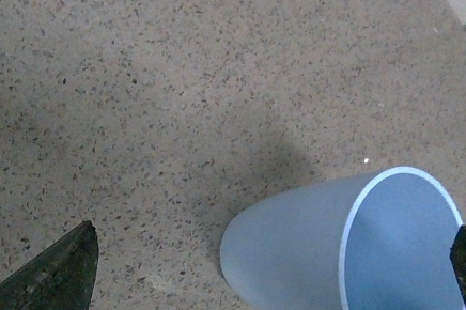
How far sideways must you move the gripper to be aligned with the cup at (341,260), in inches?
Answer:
1.0 inches to the right
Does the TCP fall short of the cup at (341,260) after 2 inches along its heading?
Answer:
no
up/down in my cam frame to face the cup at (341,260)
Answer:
down
